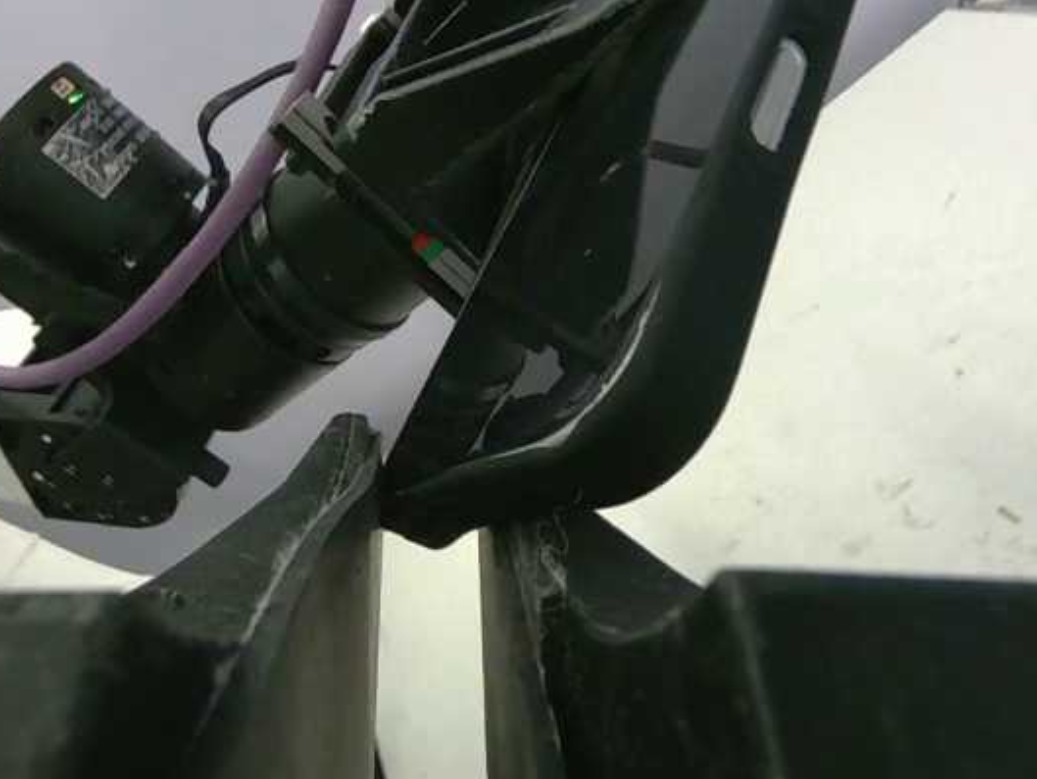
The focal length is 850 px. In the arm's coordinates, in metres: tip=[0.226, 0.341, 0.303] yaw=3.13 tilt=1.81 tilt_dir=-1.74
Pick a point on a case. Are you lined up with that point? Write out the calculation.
Case: at (726, 226)
Spot straight below the gripper: below the picture
Error right in the picture ≈ 0.059 m
Error up in the picture ≈ -0.024 m (as if seen from straight overhead; perspective puts the point's pixel above the landing spot)
Picture right, in the arm's axes = (cos(yaw), sin(yaw)) = (cos(3.13), sin(3.13)) = (-1.000, 0.012)
Picture up, in the arm's axes = (-sin(yaw), cos(yaw)) = (-0.012, -1.000)
Move = error right × picture right + error up × picture up = 0.059 × (-1.000, 0.012) + (-0.024) × (-0.012, -1.000) = (-0.059, 0.025) m
New position = tip + move = (0.226, 0.341) + (-0.059, 0.025) = (0.167, 0.366) m
Distance to move = √((-0.059)² + 0.025²) = 0.064 m
Lined up (within 0.02 m)? 0.064 ≥ 0.02, so no
